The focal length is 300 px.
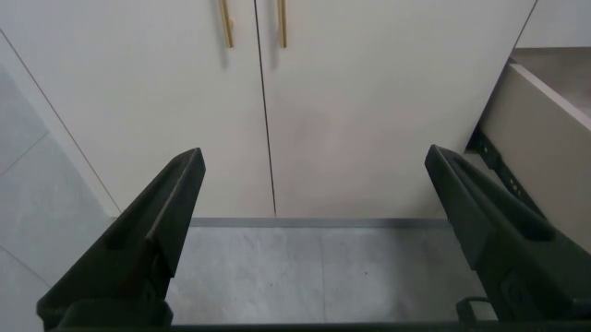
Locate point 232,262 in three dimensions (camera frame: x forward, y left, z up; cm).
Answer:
(81.0, 16.1, -25.1)

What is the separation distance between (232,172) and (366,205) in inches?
13.21

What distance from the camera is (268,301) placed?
73.7 centimetres

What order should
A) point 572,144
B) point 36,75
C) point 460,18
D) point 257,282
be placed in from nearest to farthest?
point 572,144 < point 460,18 < point 36,75 < point 257,282

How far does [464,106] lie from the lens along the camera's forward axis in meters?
0.552

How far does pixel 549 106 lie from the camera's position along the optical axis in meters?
0.434

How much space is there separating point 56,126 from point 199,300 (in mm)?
500

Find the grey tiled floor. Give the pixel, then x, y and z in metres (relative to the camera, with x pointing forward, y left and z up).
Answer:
(314, 267), at (0.793, -0.059, -0.260)

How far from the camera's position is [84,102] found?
1.854 feet

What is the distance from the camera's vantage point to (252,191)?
0.718 m

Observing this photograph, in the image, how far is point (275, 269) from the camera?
2.598 ft

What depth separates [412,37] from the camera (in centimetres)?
46.9

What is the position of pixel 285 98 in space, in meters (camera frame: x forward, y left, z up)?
(0.548, 0.012, 0.129)

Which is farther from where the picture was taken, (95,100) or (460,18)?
(95,100)

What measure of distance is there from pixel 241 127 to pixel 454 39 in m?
0.397

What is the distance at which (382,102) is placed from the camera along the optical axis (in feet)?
1.804

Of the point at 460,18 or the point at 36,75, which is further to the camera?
the point at 36,75

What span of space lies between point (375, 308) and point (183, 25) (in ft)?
2.344
